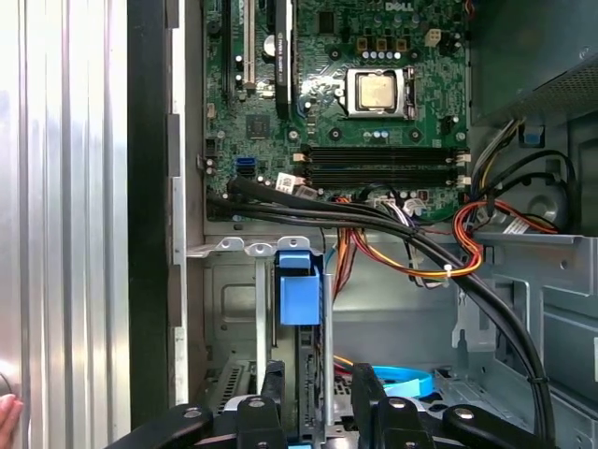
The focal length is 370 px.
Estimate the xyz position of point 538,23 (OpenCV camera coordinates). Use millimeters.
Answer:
(170, -145, 259)

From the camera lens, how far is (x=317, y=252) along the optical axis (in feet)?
0.685

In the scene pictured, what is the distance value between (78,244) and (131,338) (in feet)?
0.707

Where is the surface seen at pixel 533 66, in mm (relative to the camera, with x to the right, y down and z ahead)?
(171, -118, 266)

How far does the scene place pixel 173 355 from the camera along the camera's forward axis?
18.5 cm

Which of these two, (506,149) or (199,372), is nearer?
(199,372)

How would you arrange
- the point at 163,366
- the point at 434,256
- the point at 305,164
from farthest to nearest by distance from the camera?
the point at 305,164 → the point at 434,256 → the point at 163,366

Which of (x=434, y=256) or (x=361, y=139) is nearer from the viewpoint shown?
(x=434, y=256)

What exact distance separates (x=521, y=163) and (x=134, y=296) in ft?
1.083

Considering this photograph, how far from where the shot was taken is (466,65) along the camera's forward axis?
35.1 cm

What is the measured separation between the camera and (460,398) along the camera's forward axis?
0.982 feet

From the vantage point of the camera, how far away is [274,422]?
95 mm

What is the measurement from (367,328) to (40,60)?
40.5 centimetres

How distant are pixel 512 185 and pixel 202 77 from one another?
1.023 ft

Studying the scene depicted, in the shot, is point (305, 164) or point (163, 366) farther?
point (305, 164)

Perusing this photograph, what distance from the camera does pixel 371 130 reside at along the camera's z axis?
0.343 meters

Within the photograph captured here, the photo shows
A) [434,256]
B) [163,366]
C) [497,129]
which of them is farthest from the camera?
[497,129]

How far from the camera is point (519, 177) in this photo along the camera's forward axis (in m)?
0.358

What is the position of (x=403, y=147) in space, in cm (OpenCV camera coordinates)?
(9.6, -7.5, 34.2)

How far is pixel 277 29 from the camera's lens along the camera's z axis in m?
0.273

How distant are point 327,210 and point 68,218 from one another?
25.0 cm

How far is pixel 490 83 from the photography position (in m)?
0.324

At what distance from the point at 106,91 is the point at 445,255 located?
33.7 centimetres
